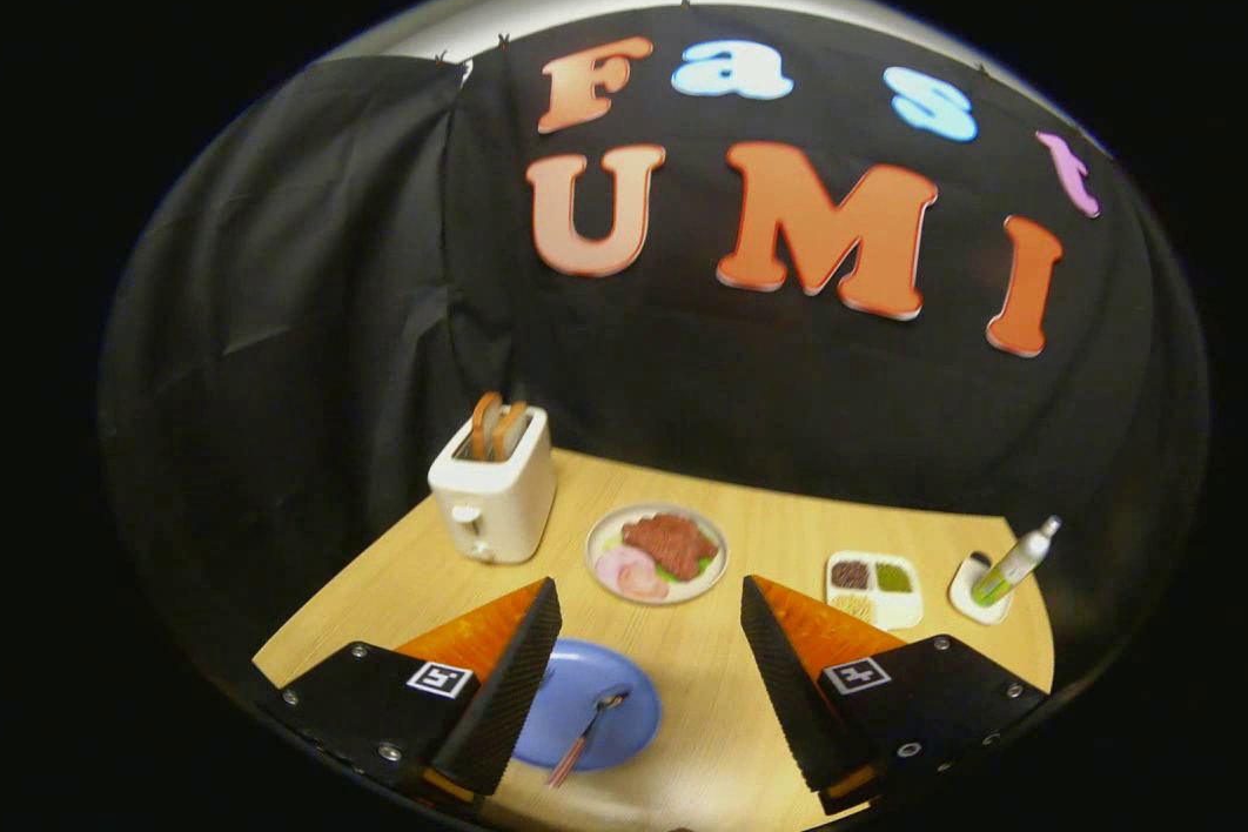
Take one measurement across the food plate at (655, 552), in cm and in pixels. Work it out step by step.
Real size ≈ 18.5 cm
Edge pixels: (586, 554), (728, 554)
Size in the image = 728 - 586 = 142 px
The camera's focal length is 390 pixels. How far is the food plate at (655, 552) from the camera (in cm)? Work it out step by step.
Depth = focal length · real size / size in the image = 390 · 18.5 / 142 = 50.8 cm
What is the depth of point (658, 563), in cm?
45.8
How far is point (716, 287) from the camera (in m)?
0.655
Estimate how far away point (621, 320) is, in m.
0.765
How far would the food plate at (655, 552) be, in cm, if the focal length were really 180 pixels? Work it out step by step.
Depth = focal length · real size / size in the image = 180 · 18.5 / 142 = 23.5 cm
